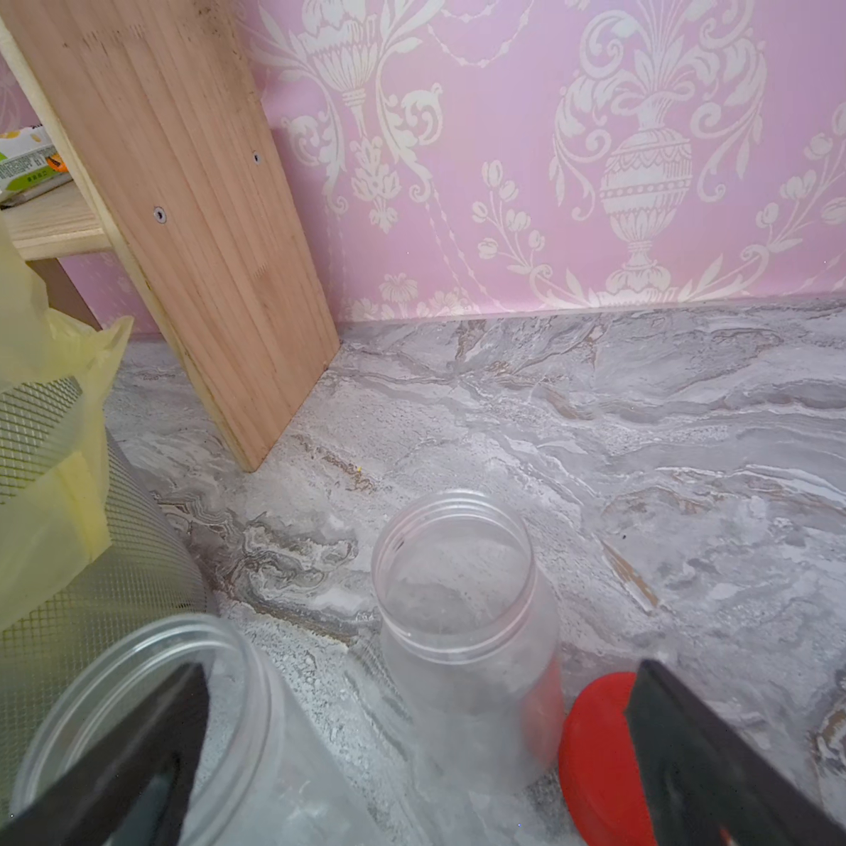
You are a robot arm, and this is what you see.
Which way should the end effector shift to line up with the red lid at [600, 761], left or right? Right
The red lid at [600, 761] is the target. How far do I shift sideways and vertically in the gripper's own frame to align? Right: 8.0 cm, down: 12.6 cm
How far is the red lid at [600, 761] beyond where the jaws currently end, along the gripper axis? 6.0 cm
